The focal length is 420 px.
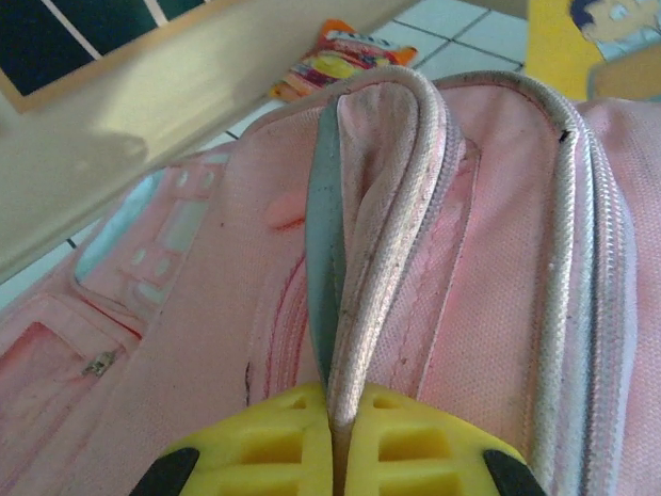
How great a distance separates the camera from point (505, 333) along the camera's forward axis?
3.56 inches

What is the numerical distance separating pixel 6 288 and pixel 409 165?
428mm

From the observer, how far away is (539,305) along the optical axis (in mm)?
90

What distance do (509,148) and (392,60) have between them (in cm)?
42.0

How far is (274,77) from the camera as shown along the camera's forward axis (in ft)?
1.75

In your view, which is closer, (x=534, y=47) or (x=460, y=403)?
(x=460, y=403)

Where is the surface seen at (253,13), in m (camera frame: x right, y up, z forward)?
(-0.087, 0.264, 0.471)

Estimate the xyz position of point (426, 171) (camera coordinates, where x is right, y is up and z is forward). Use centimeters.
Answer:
(2.0, 1.6, 8.9)

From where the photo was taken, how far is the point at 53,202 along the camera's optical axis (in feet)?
1.34

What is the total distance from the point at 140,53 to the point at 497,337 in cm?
43.5

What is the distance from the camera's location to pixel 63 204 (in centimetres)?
41.4

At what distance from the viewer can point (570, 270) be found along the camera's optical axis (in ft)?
0.29

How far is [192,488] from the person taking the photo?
0.179 feet

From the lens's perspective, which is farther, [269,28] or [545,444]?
[269,28]

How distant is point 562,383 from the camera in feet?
0.27

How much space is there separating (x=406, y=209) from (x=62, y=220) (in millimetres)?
439

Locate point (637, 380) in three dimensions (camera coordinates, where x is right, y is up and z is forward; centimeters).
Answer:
(6.2, -2.7, 8.5)

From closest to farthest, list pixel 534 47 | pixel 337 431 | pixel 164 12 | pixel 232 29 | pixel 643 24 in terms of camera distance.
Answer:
pixel 337 431 → pixel 643 24 → pixel 534 47 → pixel 164 12 → pixel 232 29

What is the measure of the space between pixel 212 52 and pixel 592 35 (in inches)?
14.32

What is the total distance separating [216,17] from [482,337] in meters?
0.46

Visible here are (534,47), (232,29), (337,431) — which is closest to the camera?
(337,431)

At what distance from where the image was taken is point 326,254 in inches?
4.09
